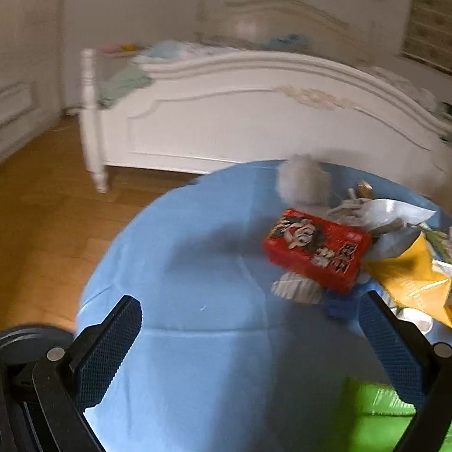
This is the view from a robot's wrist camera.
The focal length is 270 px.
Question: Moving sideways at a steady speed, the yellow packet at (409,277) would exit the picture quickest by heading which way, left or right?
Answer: right

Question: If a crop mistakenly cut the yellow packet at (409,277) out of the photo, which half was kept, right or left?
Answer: left

